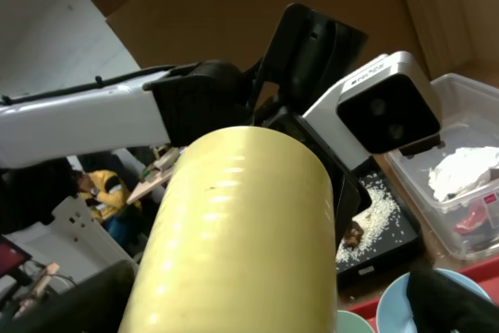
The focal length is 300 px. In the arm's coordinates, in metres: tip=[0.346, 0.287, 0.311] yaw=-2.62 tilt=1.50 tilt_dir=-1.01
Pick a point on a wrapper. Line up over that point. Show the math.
Wrapper: at (482, 212)
Spot straight below the gripper: (270, 276)
Offset right in the picture ≈ 0.143 m
Offset up in the picture ≈ 0.228 m
Picture right, in the arm's axes = (cos(yaw), sin(yaw)) = (cos(-2.62), sin(-2.62)) = (-0.867, -0.498)
Picture up, in the arm's axes = (-sin(yaw), cos(yaw)) = (0.498, -0.867)
Move = offset right × picture right + offset up × picture up = 0.143 × (-0.867, -0.498) + 0.228 × (0.498, -0.867) = (-0.010, -0.269) m
Target = tip + move = (0.346, 0.287) + (-0.010, -0.269) = (0.336, 0.018) m
Distance to move = √((-0.010)² + (-0.269)²) = 0.269 m
Lined up to begin with (within 0.02 m)? 0.269 ≥ 0.02, so no
